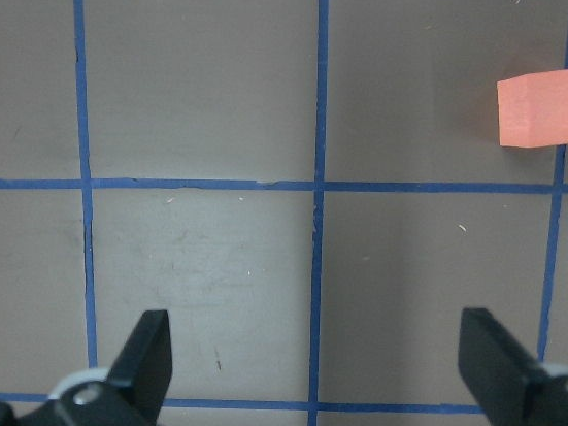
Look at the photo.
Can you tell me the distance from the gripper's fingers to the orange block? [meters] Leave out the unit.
0.356
